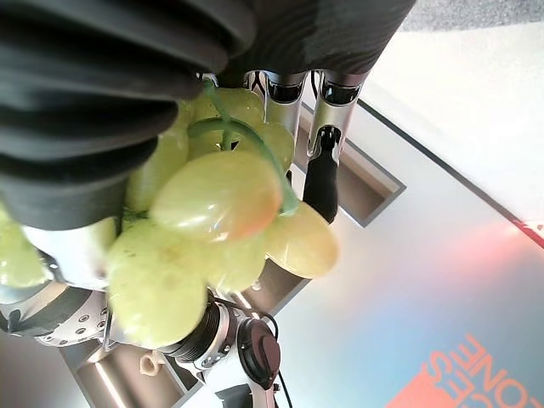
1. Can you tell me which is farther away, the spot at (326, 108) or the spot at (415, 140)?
spot at (415, 140)
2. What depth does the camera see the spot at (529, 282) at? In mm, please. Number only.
1168
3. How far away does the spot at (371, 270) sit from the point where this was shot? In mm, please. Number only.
1250
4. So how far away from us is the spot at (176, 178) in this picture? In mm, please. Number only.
88
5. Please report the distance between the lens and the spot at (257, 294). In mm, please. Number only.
1307
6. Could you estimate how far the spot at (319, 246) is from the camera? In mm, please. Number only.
94
